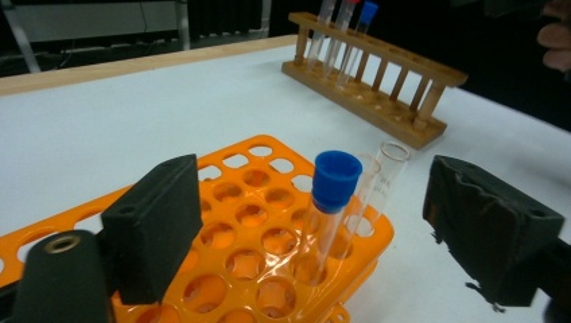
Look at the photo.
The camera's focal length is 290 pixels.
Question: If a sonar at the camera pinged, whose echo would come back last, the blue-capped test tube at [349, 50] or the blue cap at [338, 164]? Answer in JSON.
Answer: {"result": "the blue-capped test tube"}

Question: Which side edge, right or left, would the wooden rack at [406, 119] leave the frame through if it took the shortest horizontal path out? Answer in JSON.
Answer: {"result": "right"}

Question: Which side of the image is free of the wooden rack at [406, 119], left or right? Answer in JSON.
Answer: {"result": "left"}

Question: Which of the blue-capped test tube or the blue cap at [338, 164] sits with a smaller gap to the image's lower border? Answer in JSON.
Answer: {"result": "the blue cap"}

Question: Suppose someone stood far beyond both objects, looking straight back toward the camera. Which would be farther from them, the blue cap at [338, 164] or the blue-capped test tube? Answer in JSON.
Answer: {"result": "the blue cap"}

